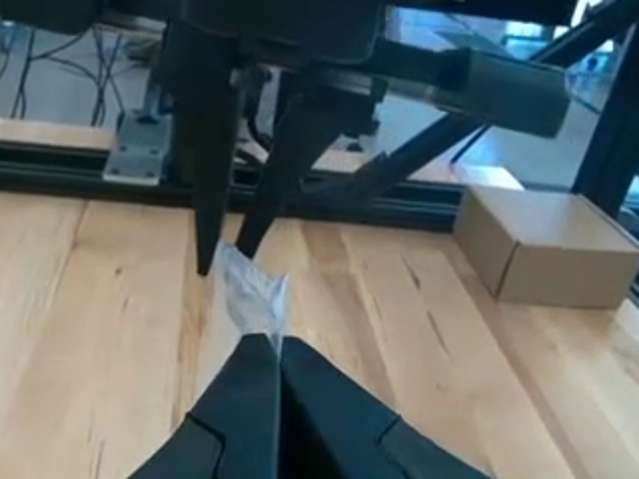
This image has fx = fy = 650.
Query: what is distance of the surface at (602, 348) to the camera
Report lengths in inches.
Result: 19.5 in
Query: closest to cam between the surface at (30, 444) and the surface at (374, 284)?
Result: the surface at (30, 444)
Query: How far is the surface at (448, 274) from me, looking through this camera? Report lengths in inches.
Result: 21.7 in
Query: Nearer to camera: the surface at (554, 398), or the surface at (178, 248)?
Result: the surface at (554, 398)
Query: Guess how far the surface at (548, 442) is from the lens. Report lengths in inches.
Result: 15.6 in
